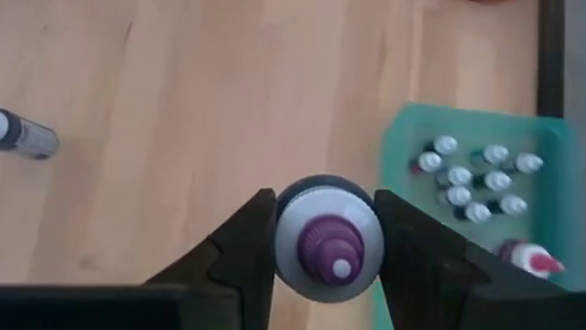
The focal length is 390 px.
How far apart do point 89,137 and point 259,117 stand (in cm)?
18.1

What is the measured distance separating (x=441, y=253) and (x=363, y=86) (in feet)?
1.289

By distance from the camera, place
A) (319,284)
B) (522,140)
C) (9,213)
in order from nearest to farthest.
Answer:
(319,284), (9,213), (522,140)

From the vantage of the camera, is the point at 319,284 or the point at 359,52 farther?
the point at 359,52

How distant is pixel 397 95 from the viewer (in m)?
0.448

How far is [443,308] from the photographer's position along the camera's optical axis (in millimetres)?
66

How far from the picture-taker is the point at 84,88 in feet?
1.360

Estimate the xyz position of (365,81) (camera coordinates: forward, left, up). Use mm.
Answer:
(446, -83, 96)

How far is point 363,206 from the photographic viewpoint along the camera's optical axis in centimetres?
9.6

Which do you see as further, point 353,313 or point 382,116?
point 382,116

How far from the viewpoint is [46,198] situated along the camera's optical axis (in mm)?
396

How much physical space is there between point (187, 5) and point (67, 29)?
13.4cm

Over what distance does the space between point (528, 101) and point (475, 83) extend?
0.067m

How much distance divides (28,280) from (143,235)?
118 millimetres

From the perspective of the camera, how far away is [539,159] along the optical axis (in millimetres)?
404

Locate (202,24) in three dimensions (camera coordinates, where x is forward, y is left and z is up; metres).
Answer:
(0.437, 0.102, 0.160)

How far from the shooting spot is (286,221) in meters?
0.095

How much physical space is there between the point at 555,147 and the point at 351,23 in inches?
10.07

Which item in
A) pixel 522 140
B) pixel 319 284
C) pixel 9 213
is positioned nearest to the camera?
pixel 319 284

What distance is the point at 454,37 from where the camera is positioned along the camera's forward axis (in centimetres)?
46.4

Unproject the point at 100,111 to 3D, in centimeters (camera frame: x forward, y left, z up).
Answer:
(41.3, 20.7, 5.8)

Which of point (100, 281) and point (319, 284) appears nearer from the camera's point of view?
point (319, 284)

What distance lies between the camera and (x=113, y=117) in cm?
41.4
